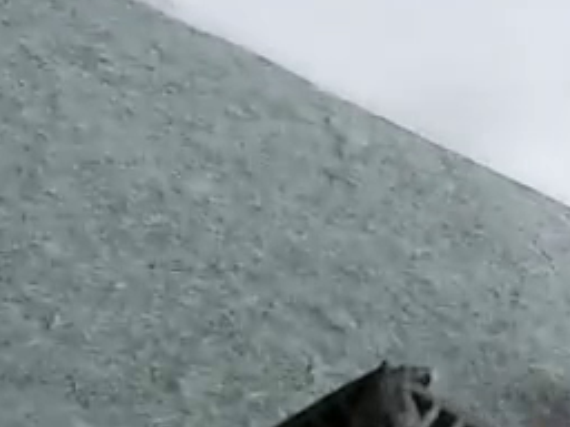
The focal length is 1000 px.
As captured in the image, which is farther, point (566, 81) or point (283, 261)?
point (566, 81)

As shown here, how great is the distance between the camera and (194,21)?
0.456 meters

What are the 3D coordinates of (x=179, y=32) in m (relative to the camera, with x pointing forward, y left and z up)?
(0.440, 0.044, 0.077)

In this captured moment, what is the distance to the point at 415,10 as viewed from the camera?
45.4 cm

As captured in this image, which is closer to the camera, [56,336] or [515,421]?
[56,336]

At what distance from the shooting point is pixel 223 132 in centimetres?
40.0

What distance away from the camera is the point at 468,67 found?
18.57 inches

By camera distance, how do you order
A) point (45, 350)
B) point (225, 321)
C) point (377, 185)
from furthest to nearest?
point (377, 185), point (225, 321), point (45, 350)

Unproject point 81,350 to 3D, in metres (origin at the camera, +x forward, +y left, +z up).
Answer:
(0.282, 0.055, -0.038)

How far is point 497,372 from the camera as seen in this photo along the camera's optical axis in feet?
1.213

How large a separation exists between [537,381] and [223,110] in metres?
0.165

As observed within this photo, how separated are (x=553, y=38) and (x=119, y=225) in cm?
23.8

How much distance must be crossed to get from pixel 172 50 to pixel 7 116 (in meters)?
0.101

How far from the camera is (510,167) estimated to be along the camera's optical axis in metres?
0.505

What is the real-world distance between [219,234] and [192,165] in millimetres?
36

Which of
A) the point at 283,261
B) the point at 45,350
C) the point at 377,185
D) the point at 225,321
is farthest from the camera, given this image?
the point at 377,185

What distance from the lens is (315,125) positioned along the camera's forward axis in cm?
43.9

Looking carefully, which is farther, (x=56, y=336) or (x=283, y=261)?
(x=283, y=261)

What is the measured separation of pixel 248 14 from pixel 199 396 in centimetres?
21.8

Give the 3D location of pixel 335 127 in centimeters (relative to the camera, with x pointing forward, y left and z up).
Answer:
(44.8, -2.2, 3.8)

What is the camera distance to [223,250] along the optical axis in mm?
345

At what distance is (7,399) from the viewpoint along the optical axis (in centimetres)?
25.9

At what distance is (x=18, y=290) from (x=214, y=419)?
0.064 metres
